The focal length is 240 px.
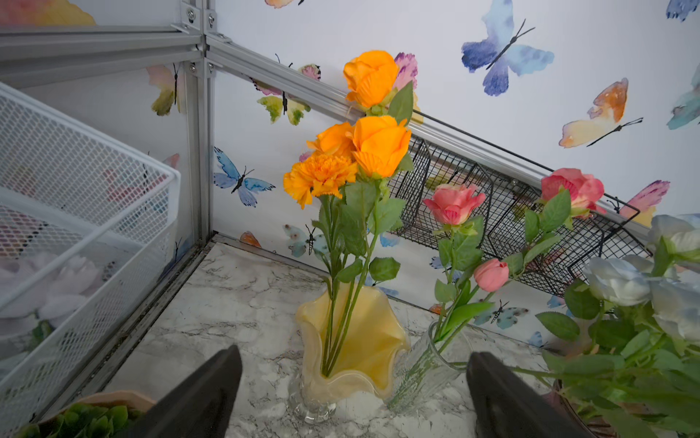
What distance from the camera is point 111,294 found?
0.516 feet

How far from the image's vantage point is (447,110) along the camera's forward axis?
1.435 feet

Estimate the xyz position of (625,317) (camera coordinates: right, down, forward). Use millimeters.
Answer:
(361, 116, 324)

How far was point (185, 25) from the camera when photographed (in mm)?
365

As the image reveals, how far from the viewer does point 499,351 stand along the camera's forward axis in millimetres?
667

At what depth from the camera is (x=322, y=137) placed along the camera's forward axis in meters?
0.28

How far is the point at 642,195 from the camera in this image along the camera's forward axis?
19.29 inches

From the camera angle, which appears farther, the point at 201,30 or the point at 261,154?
the point at 261,154

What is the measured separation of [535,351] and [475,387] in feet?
2.77

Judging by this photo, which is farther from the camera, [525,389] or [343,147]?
[343,147]

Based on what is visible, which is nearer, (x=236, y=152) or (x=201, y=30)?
(x=201, y=30)

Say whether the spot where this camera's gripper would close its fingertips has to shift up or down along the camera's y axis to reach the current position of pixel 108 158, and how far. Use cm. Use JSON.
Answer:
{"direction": "up", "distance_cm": 9.0}

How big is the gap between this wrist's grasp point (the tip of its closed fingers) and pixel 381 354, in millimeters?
254

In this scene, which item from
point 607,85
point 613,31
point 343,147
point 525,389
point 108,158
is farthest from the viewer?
point 607,85

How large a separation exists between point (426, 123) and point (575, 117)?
10.05 inches

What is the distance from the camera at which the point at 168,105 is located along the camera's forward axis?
0.39m

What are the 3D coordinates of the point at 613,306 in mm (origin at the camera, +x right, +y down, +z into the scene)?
(347, 104, 326)

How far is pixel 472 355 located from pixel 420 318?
2.016 ft

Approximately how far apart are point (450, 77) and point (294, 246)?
18.82 inches

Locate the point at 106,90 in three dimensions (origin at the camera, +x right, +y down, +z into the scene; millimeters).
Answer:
(-309, -156, 307)

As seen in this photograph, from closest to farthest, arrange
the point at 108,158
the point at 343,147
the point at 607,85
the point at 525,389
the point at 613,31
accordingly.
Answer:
the point at 525,389 → the point at 108,158 → the point at 343,147 → the point at 613,31 → the point at 607,85

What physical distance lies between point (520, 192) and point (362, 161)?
1.364ft

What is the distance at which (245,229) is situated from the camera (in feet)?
2.02

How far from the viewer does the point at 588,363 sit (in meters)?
0.25

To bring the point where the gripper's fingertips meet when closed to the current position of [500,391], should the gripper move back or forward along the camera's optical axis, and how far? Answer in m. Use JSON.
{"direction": "back", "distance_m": 0.022}

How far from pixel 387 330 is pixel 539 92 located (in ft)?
1.44

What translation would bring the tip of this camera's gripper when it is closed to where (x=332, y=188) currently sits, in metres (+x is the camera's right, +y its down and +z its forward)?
(-0.021, -0.082, 0.145)
